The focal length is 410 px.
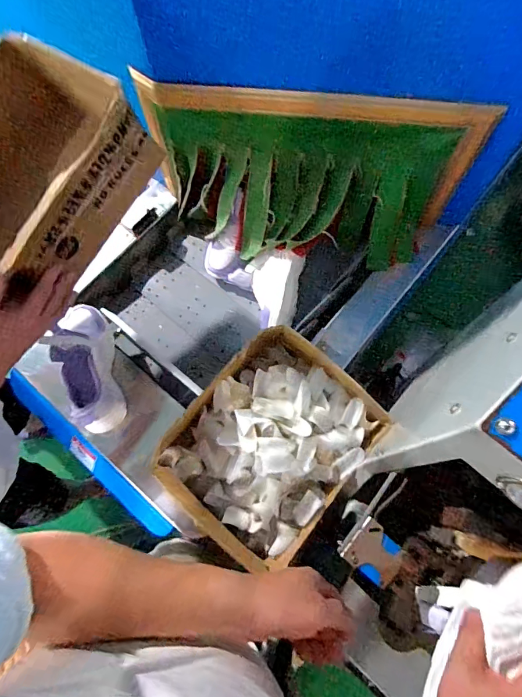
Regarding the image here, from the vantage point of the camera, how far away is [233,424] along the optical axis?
2.143 ft

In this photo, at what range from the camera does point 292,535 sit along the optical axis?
0.625 m

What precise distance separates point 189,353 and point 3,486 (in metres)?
0.405

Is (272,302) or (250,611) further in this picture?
(272,302)

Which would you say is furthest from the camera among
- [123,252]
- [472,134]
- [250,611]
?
[123,252]

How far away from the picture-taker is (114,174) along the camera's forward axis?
517 mm

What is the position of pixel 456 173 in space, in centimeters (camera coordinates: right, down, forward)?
(35.4, -31.7, 73.9)

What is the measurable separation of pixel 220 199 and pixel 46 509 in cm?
89.6

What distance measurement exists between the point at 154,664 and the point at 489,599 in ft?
1.083

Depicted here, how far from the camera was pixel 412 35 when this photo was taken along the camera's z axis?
88.3cm

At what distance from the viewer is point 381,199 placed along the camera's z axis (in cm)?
76.7

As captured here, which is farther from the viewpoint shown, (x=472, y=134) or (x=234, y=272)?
(x=234, y=272)

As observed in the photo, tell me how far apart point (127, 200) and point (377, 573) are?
578 millimetres

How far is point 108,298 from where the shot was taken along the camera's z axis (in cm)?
87.9

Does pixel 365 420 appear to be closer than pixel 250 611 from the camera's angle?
No

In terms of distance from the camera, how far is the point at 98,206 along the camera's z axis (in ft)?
1.730

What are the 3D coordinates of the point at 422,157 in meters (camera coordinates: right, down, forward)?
(0.287, -0.338, 0.721)

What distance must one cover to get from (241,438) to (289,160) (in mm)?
502

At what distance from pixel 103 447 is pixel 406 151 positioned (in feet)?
2.861

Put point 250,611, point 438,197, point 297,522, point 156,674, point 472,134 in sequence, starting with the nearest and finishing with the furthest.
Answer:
point 156,674
point 250,611
point 297,522
point 472,134
point 438,197

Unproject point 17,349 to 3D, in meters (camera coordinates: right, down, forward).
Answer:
(-0.310, 0.002, 0.518)

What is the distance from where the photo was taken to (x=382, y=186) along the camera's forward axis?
0.754 m

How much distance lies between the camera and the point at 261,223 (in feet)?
2.660
